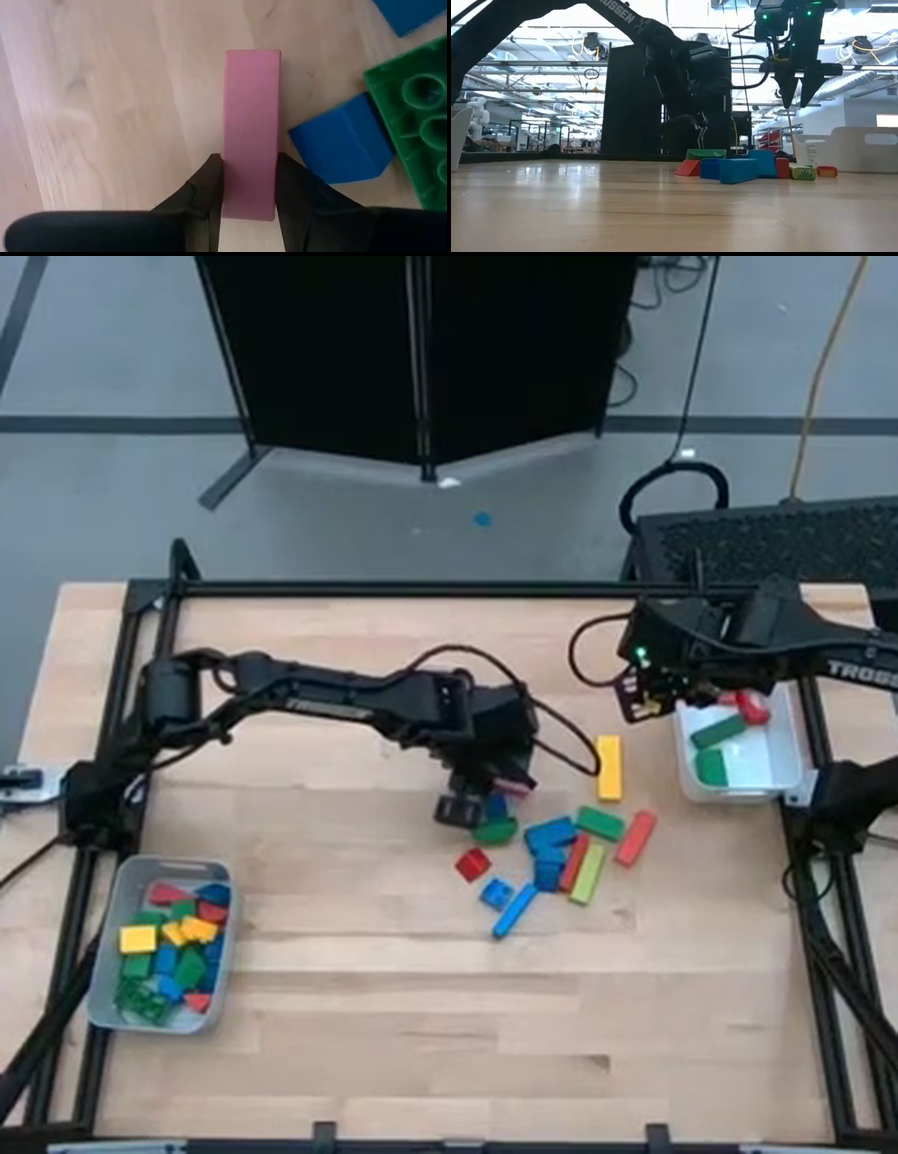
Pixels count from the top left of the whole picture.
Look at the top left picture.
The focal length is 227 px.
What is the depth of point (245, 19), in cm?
9.7
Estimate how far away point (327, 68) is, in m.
0.093
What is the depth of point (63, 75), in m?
0.114
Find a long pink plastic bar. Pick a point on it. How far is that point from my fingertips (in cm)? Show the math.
Where the fingertips would meet: at (246, 167), depth ≈ 11.0 cm
Long pink plastic bar: at (252, 129), depth ≈ 9.0 cm
Ahead = object depth - fingertip depth = 9.0 - 11.0 = -2.0 cm
Right of the fingertips ≈ 0.1 cm
Down from the fingertips ≈ -1.8 cm
Total distance = √(ahead² + right² + down²) = √((-2.0)² + 0.1² + (-1.8)²) = 2.7 cm
